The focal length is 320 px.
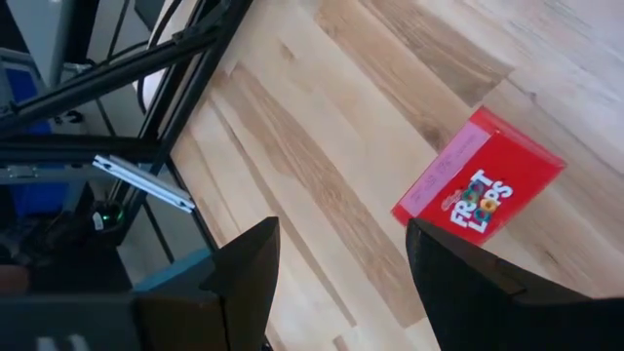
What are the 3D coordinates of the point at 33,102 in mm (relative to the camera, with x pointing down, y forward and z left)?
(-85, 352, 317)

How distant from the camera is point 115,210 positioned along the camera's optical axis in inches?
24.25

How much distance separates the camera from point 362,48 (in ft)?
1.013

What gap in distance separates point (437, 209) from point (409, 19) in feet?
0.651

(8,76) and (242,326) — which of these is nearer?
(242,326)

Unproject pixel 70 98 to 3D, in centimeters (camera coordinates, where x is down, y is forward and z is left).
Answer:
(-9.2, 36.2, 28.3)

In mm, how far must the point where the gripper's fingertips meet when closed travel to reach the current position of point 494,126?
90

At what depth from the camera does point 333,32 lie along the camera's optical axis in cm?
32.6

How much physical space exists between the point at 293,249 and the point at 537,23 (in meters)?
0.310

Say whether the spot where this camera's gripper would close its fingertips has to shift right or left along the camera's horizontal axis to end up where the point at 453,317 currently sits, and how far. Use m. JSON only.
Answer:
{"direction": "right", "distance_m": 0.023}

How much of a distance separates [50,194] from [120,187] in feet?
6.363

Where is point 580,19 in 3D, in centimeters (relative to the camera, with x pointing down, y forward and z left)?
(-10.7, 21.2, -18.0)

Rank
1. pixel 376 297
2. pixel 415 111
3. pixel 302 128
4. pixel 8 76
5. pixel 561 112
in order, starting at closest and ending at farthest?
pixel 561 112
pixel 415 111
pixel 376 297
pixel 302 128
pixel 8 76

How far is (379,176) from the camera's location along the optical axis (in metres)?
0.307

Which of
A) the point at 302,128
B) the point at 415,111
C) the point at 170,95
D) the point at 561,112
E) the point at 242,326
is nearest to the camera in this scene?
the point at 242,326

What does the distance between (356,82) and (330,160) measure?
84 mm

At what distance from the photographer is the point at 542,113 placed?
0.228 meters

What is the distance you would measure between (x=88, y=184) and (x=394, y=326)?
118.90 inches

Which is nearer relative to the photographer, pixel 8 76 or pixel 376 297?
pixel 376 297

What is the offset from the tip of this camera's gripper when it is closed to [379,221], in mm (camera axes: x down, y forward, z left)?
(24, 201, -53)

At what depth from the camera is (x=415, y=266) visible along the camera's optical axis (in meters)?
0.096

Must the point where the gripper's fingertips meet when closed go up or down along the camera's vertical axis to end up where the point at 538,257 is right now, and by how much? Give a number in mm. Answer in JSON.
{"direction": "down", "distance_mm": 41}

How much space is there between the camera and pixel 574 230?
0.221 metres

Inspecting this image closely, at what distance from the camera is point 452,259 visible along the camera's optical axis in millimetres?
75

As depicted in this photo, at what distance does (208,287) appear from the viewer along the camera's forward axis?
0.060 meters

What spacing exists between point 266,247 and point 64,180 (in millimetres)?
2486
